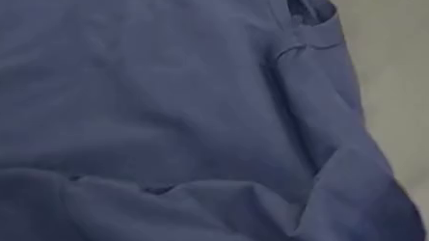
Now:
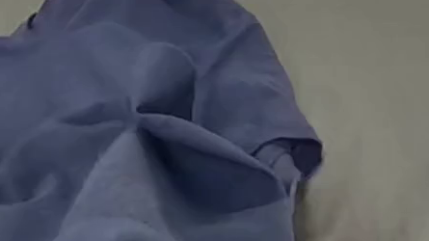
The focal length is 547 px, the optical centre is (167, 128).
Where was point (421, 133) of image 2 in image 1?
[405, 15]
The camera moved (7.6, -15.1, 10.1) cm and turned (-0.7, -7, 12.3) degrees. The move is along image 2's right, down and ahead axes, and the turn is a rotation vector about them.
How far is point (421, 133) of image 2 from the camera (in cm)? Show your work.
Same point in image 1: (405, 15)
Lens distortion: too large to triangulate
Depth ≈ 30.3 cm
